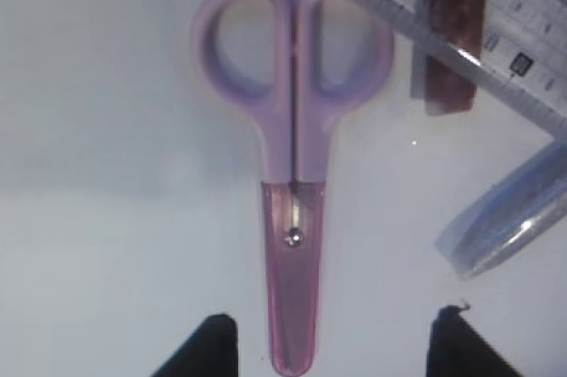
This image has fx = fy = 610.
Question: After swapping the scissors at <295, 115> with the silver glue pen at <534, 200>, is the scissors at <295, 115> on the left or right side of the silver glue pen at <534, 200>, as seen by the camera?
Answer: Right.

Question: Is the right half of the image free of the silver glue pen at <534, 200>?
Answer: No.

